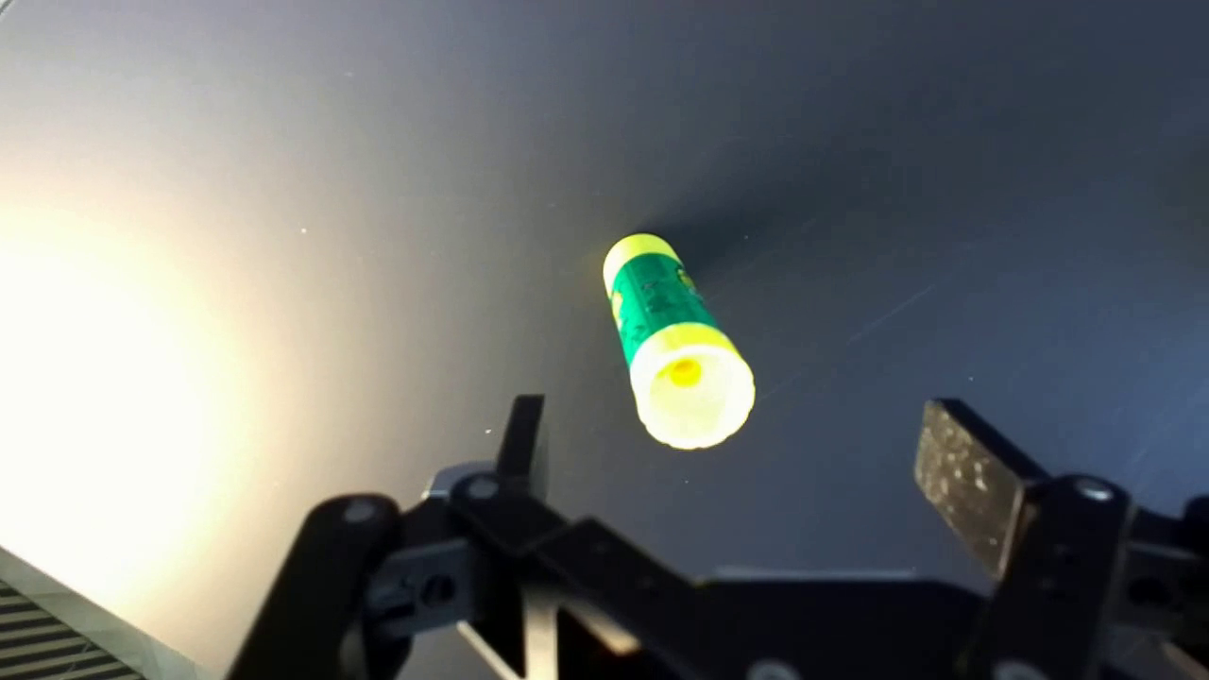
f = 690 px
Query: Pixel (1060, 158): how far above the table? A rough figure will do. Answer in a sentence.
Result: Its height is 0 cm.
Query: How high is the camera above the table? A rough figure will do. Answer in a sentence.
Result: It's 27 cm up.
